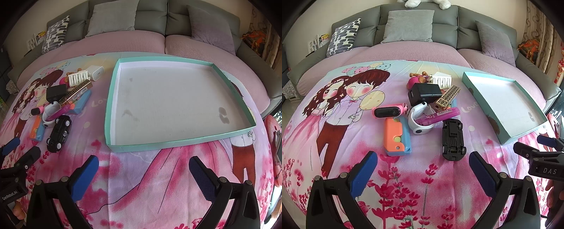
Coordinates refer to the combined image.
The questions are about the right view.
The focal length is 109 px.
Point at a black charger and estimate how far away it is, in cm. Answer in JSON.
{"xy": [425, 92], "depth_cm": 17.6}
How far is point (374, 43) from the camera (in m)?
0.78
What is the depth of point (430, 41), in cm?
66.9
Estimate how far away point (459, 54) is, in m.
0.57
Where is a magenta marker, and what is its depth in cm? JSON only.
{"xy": [437, 117], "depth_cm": 17.4}
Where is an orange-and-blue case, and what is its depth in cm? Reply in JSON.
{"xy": [396, 136], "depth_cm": 15.8}
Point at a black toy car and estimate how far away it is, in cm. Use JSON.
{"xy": [452, 139], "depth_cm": 15.8}
